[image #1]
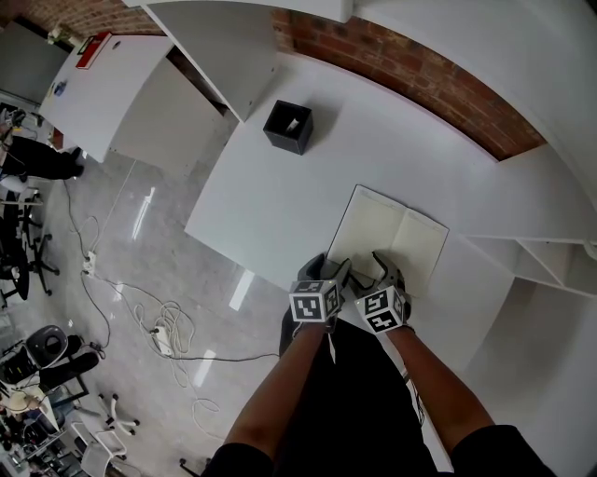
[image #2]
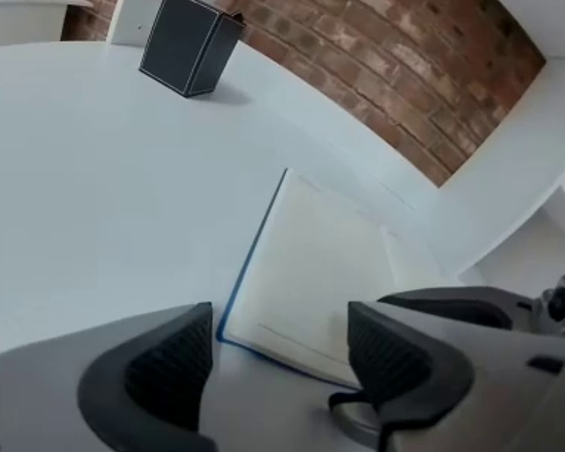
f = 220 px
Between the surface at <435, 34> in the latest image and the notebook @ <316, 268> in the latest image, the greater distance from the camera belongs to the surface at <435, 34> in the latest image.
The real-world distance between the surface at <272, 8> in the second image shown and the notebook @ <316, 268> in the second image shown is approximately 24 inches.
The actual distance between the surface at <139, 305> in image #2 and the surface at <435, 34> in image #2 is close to 27 inches.
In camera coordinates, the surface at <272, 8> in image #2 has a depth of 15 inches.
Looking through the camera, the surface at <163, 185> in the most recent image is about 6 inches away.
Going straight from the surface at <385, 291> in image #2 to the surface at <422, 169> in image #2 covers 19 inches.
